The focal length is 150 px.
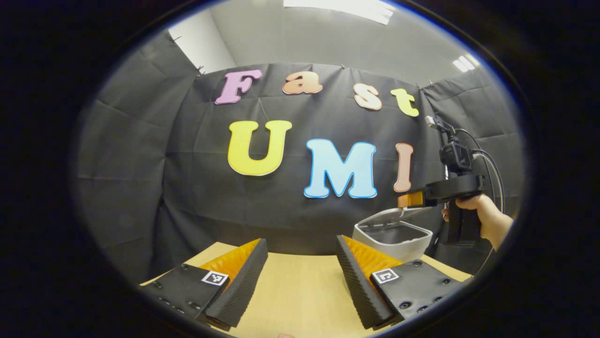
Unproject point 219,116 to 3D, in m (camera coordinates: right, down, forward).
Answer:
(-0.513, -0.426, 0.813)

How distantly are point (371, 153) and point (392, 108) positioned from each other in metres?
0.516

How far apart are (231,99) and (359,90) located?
3.006 feet

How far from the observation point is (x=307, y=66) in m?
0.892

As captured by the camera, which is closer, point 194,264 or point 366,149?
point 194,264

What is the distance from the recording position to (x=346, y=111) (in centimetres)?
84.8

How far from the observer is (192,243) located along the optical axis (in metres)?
0.724

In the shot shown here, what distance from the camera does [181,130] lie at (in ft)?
2.581

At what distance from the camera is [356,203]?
30.71 inches

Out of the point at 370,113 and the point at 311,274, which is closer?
the point at 311,274

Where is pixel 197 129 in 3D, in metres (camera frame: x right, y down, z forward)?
(-0.676, -0.338, 0.795)

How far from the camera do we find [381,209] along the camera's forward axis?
2.543 ft

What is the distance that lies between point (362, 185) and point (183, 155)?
3.693ft

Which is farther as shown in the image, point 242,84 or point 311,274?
point 242,84

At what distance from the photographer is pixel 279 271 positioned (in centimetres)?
57.2

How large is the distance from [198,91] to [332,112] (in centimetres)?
107.8

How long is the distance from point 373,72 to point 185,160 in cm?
169.9

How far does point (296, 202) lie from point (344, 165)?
1.130ft

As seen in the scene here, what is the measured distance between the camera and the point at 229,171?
0.780 m

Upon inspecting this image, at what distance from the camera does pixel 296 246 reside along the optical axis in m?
0.763

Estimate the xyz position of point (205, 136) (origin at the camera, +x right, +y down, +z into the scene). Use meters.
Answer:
(-0.592, -0.267, 0.793)
